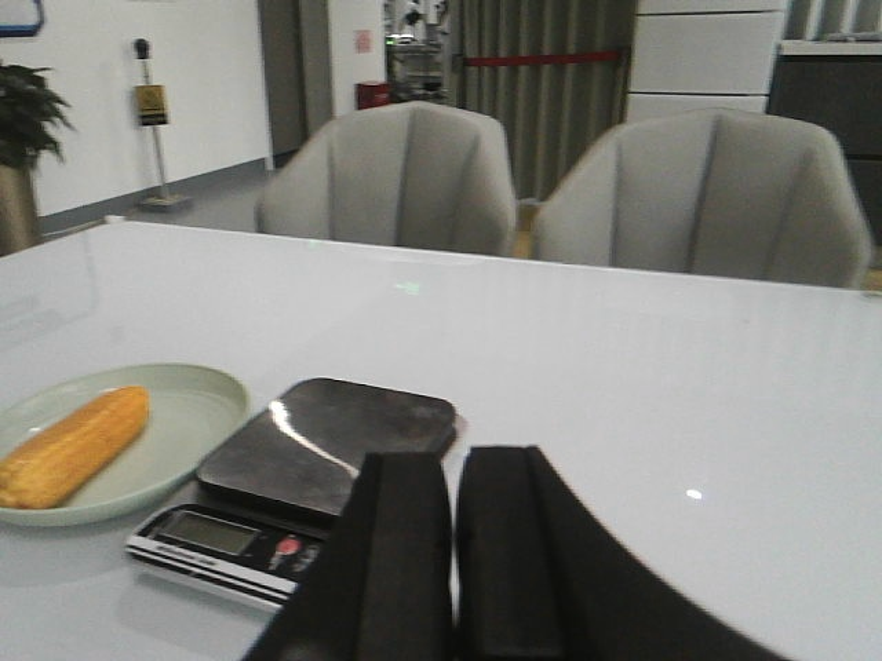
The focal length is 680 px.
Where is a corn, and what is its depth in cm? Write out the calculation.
Location: (53, 462)
Edge pixels: (57, 423), (90, 475)
Apparent size = sqrt((90 - 57)**2 + (475 - 423)**2) = 62 px
Real size ~ 4.3 cm
Distance from the camera = focal length * real size / apparent size = 680 * 4.3 / 62 = 47.2 cm
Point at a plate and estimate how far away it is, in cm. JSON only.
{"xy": [197, 402], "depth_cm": 56.5}
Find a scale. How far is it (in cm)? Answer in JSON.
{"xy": [240, 536], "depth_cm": 39.5}
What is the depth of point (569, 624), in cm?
6.8
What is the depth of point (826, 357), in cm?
64.0
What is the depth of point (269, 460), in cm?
44.0
